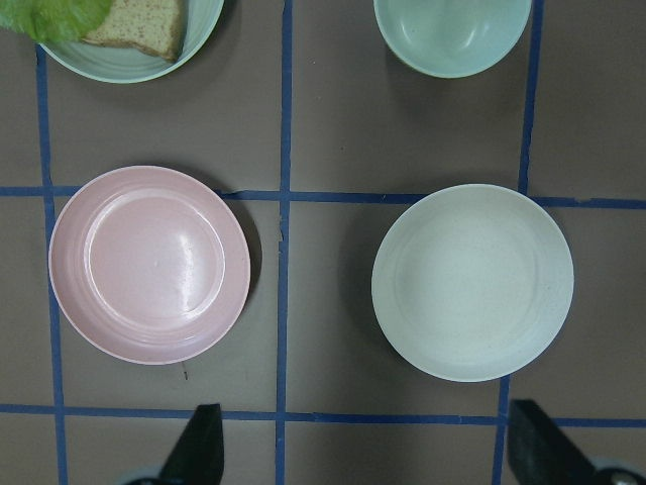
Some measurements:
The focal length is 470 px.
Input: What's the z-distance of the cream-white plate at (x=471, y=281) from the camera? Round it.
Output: The range from the camera to the cream-white plate at (x=471, y=281) is 49 cm.
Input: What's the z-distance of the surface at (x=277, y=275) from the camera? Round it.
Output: The range from the camera to the surface at (x=277, y=275) is 50 cm.
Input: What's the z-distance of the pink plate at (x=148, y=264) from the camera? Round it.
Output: The range from the camera to the pink plate at (x=148, y=264) is 49 cm.
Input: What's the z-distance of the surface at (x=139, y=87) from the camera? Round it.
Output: The range from the camera to the surface at (x=139, y=87) is 47 cm.
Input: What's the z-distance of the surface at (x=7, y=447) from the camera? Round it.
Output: The range from the camera to the surface at (x=7, y=447) is 52 cm.
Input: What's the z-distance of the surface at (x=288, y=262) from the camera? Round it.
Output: The range from the camera to the surface at (x=288, y=262) is 49 cm.
